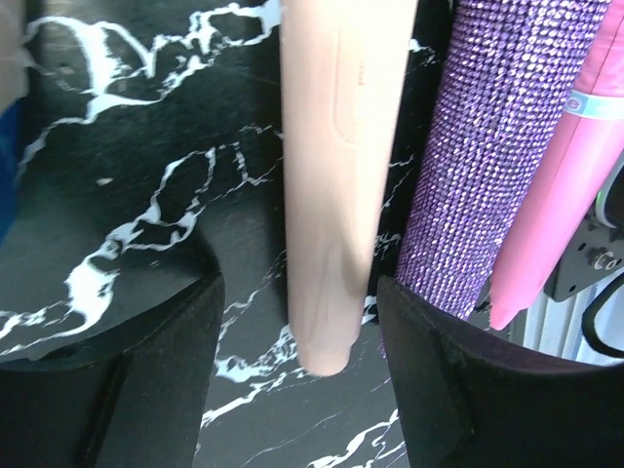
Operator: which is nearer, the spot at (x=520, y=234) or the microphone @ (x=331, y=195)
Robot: The microphone @ (x=331, y=195).
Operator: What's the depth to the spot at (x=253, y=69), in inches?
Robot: Roughly 4.6 in.
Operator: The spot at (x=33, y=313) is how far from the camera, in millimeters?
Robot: Roughly 133 mm.
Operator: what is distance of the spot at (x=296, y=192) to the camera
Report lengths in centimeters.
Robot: Roughly 11.9 cm.
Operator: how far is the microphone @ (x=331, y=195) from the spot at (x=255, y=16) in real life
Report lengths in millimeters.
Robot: Roughly 56 mm.
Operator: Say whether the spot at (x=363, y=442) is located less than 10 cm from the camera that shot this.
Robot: No.
